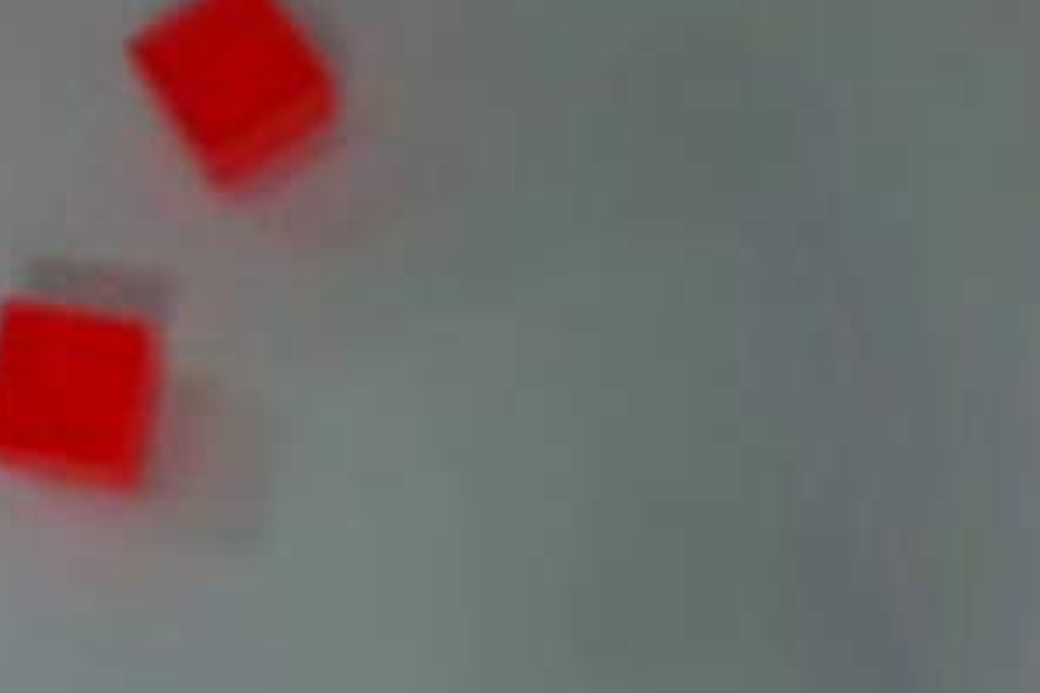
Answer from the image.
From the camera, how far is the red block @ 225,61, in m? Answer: 0.22
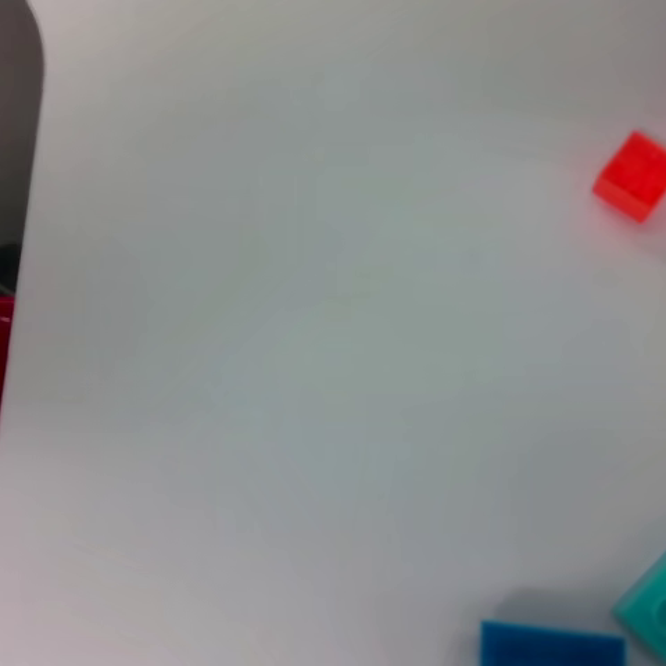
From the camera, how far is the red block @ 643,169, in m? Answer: 0.21
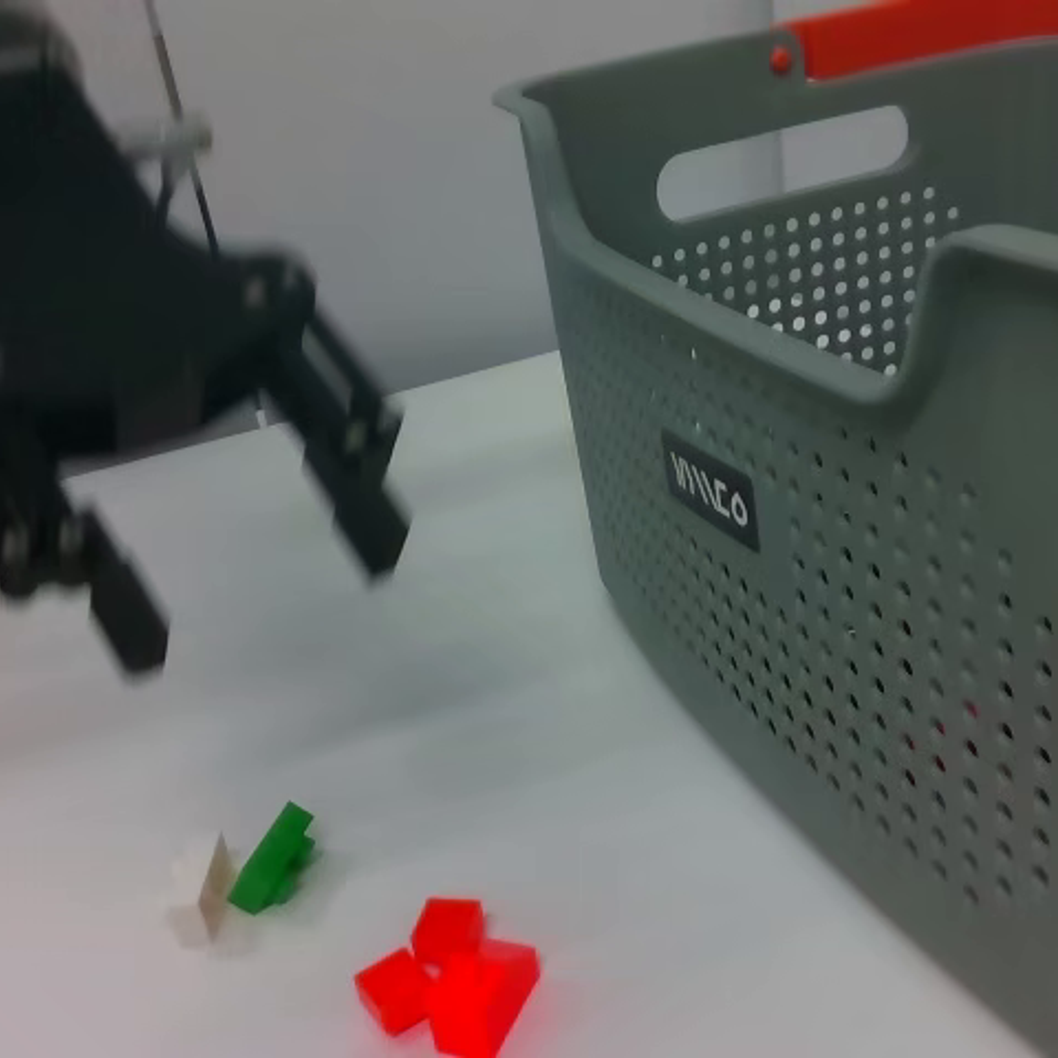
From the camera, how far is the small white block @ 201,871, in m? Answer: 0.41
